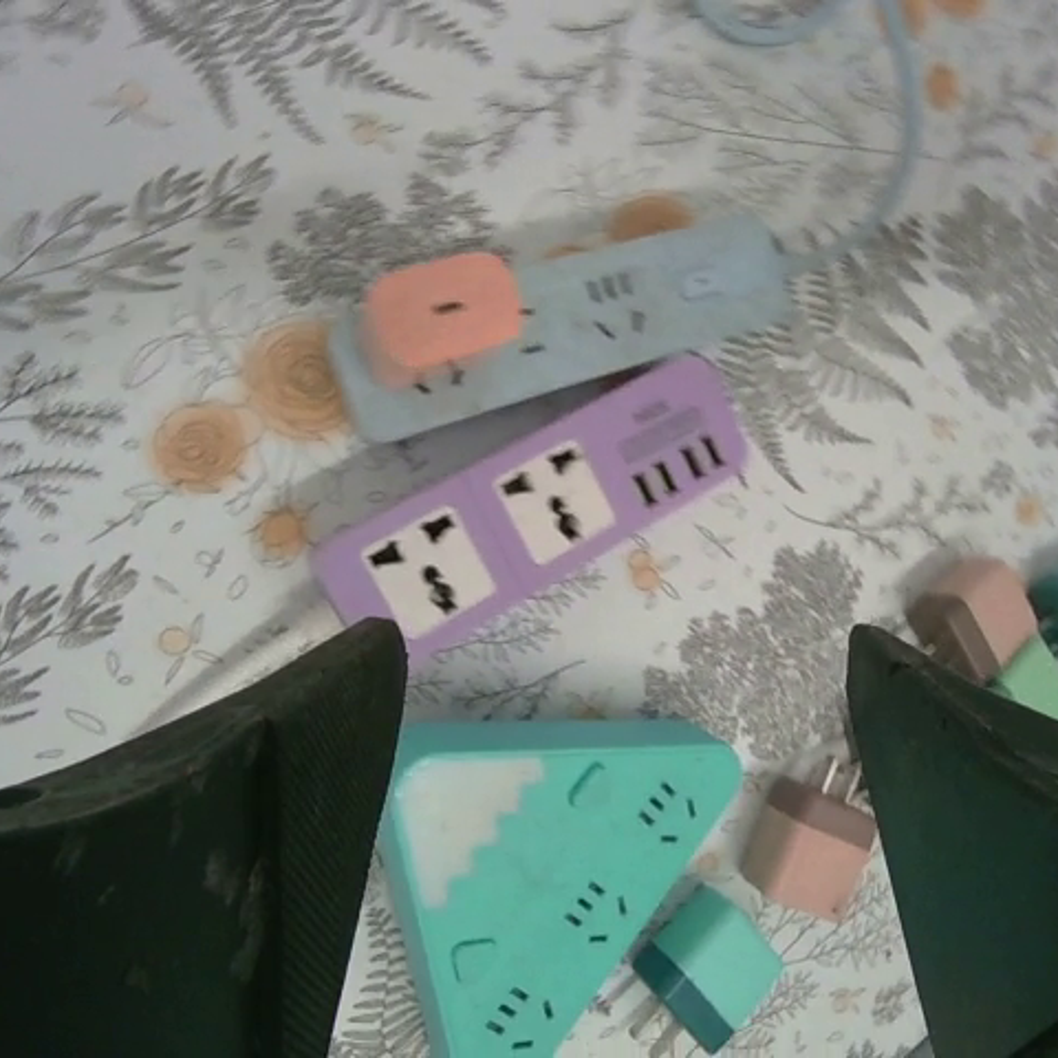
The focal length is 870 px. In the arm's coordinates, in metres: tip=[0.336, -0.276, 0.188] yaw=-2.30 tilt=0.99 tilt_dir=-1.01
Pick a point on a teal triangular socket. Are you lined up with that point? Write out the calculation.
Teal triangular socket: pixel (547, 871)
Going straight down, the gripper lands at: (456, 614)
Error right in the picture ≈ 0.030 m
Error up in the picture ≈ -0.086 m
Picture right, in the arm's axes = (cos(yaw), sin(yaw)) = (cos(-2.30), sin(-2.30)) = (-0.666, -0.746)
Picture up, in the arm's axes = (-sin(yaw), cos(yaw)) = (0.746, -0.666)
Move = error right × picture right + error up × picture up = 0.030 × (-0.666, -0.746) + (-0.086) × (0.746, -0.666) = (-0.084, 0.035) m
Goal = tip + move = (0.336, -0.276) + (-0.084, 0.035) = (0.252, -0.241) m
Distance to move = √((-0.084)² + 0.035²) = 0.091 m
Lined up (within 0.02 m)? 0.091 ≥ 0.02, so no
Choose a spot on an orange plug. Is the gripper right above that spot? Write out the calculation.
Orange plug: pixel (441, 316)
Going straight down, the gripper lands at: (456, 614)
Error right in the picture ≈ -0.014 m
Error up in the picture ≈ 0.087 m
Picture right, in the arm's axes = (cos(yaw), sin(yaw)) = (cos(-2.30), sin(-2.30)) = (-0.666, -0.746)
Picture up, in the arm's axes = (-sin(yaw), cos(yaw)) = (0.746, -0.666)
Move = error right × picture right + error up × picture up = -0.014 × (-0.666, -0.746) + 0.087 × (0.746, -0.666) = (0.074, -0.047) m
Goal = tip + move = (0.336, -0.276) + (0.074, -0.047) = (0.410, -0.323) m
Distance to move = √(0.074² + (-0.047)²) = 0.088 m
Lined up (within 0.02 m)? 0.088 ≥ 0.02, so no
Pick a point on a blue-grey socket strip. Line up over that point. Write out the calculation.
Blue-grey socket strip: pixel (657, 289)
Going straight down, the gripper lands at: (456, 614)
Error right in the picture ≈ 0.073 m
Error up in the picture ≈ 0.118 m
Picture right, in the arm's axes = (cos(yaw), sin(yaw)) = (cos(-2.30), sin(-2.30)) = (-0.666, -0.746)
Picture up, in the arm's axes = (-sin(yaw), cos(yaw)) = (0.746, -0.666)
Move = error right × picture right + error up × picture up = 0.073 × (-0.666, -0.746) + 0.118 × (0.746, -0.666) = (0.039, -0.133) m
Goal = tip + move = (0.336, -0.276) + (0.039, -0.133) = (0.375, -0.409) m
Distance to move = √(0.039² + (-0.133)²) = 0.139 m
Lined up before the move (within 0.02 m)? 0.139 ≥ 0.02, so no
